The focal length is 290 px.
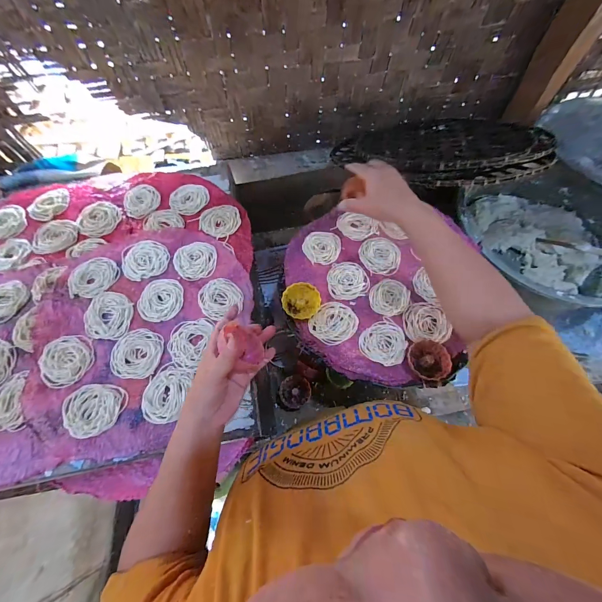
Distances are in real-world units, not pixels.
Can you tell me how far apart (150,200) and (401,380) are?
55.1 centimetres

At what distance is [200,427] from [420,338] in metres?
0.334

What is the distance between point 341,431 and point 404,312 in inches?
9.02

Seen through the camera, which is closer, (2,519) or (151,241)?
(151,241)

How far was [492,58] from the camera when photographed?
66.2 centimetres

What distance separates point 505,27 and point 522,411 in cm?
78.7

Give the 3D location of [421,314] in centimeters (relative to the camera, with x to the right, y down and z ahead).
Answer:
(19.7, 2.2, 47.6)

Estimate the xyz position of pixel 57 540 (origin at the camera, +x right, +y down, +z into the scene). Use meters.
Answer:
(-0.698, 0.686, 0.835)

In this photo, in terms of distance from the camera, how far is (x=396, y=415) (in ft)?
1.102

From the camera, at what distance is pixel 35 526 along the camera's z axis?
2.548 ft

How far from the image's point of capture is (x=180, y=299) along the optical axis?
1.513ft

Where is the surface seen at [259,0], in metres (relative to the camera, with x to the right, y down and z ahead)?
(-0.074, -0.531, 0.513)

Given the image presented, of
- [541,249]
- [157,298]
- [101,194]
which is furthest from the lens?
[541,249]

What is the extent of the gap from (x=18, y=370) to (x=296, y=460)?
1.405ft

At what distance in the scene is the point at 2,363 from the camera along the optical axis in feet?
1.411

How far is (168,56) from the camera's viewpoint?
58.8 centimetres

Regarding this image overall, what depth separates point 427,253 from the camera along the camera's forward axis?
38.4 centimetres

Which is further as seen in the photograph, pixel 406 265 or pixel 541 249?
pixel 541 249

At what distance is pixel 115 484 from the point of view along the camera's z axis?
572 millimetres

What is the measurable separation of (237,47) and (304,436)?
717 millimetres

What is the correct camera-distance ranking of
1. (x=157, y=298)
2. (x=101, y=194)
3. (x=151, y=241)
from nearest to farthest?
(x=157, y=298) < (x=151, y=241) < (x=101, y=194)

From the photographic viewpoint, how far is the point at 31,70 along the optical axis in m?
0.595

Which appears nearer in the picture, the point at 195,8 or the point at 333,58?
the point at 195,8
